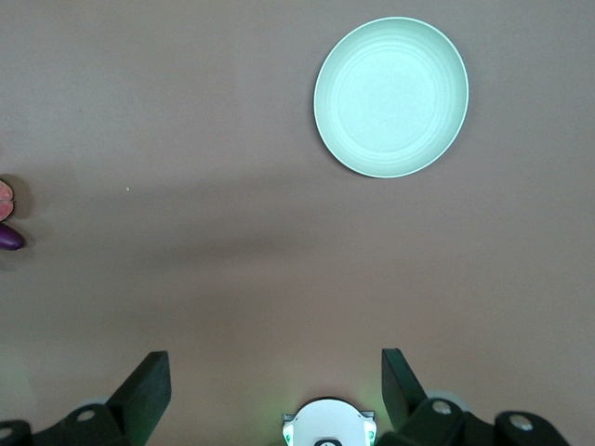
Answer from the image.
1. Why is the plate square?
The plate isn't square; it's round.
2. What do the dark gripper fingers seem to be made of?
Probably black plastic
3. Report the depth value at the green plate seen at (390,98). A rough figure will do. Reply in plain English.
That's 0.54 m.
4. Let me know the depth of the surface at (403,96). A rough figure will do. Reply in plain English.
That's 0.54 m.
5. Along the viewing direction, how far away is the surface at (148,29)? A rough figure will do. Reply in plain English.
About 0.53 m.
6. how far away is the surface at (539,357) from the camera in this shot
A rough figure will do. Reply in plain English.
About 0.66 m.
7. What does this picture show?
A pale green plate sits on a plain grayish-brown surface, with a pinkish object and a dark purple one partly visible at the left edge and black gripper parts at the bottom.
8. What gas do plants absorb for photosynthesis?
Carbon dioxide
